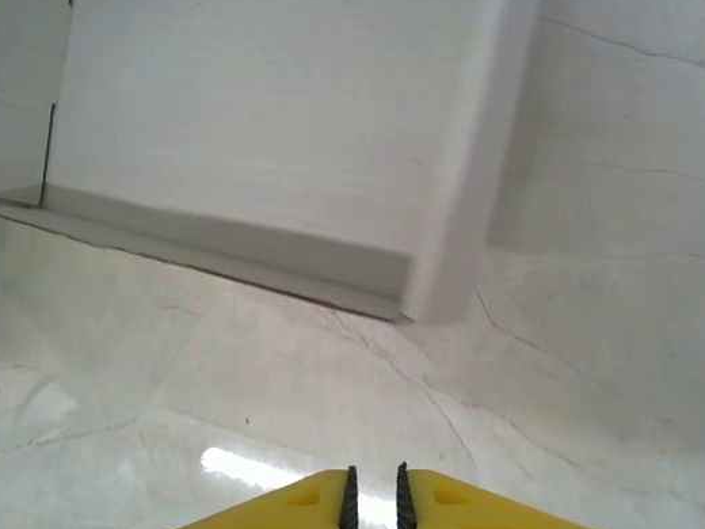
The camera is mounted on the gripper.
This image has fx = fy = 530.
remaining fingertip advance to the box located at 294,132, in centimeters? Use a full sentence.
The gripper's remaining advance to be level with the box located at 294,132 is 12.5cm.

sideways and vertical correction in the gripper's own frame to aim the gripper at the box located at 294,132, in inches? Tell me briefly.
Move 1.1in left and 1.7in up.

